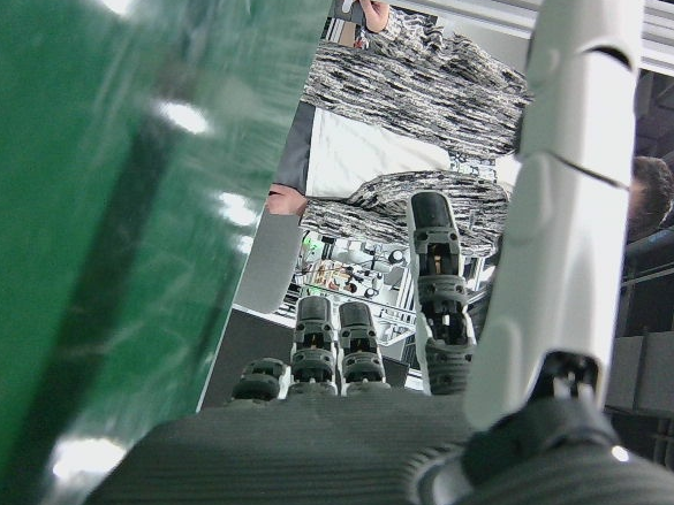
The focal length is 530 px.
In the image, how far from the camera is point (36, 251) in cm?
7.8

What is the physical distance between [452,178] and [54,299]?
3.825ft

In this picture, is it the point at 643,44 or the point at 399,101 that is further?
the point at 399,101

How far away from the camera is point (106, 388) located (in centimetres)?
12.0

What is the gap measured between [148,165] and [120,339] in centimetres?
4.1

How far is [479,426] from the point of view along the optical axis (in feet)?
0.267

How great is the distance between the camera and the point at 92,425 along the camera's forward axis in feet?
0.387

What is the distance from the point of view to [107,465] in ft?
0.441

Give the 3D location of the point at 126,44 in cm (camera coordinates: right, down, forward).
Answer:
(-3.4, -3.4, 8.6)

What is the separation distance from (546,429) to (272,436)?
0.144 feet

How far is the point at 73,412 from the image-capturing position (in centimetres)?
10.6

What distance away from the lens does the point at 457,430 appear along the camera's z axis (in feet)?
0.300

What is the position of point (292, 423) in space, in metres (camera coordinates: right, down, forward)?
(-0.008, 0.030, 0.094)

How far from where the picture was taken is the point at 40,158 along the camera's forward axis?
72 millimetres

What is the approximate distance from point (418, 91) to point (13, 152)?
1224 millimetres

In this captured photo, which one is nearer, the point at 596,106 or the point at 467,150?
the point at 596,106

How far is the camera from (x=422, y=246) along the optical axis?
0.649 feet

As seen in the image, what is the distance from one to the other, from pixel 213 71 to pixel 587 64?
85 mm

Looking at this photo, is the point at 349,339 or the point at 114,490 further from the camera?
the point at 349,339

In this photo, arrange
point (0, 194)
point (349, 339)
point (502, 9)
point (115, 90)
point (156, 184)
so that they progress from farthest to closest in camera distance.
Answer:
1. point (502, 9)
2. point (349, 339)
3. point (156, 184)
4. point (115, 90)
5. point (0, 194)

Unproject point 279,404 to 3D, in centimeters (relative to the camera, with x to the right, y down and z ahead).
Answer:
(-1.1, 2.9, 10.2)

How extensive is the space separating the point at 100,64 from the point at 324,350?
0.159m

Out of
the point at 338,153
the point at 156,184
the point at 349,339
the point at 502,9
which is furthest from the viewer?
the point at 338,153
